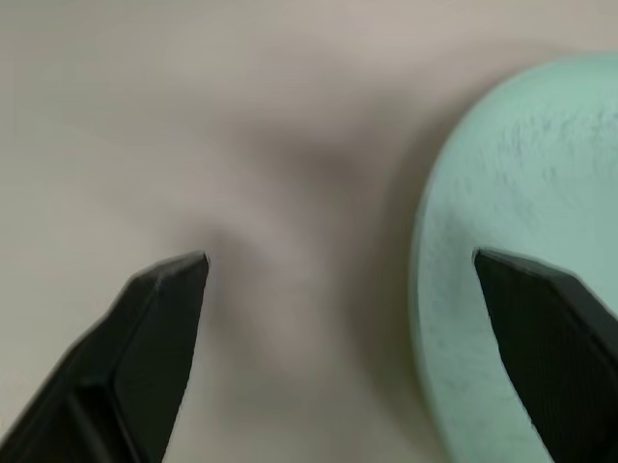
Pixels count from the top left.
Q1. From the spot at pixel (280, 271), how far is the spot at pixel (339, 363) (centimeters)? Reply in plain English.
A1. Looks like 3.5cm.

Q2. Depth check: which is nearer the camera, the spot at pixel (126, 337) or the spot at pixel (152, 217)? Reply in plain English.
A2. It's the spot at pixel (126, 337).

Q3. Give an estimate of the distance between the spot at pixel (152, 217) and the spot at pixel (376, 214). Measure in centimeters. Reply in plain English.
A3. About 7.5cm.

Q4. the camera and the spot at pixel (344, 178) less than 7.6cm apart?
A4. No

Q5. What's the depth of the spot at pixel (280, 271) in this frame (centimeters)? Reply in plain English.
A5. The depth is 12.5cm.

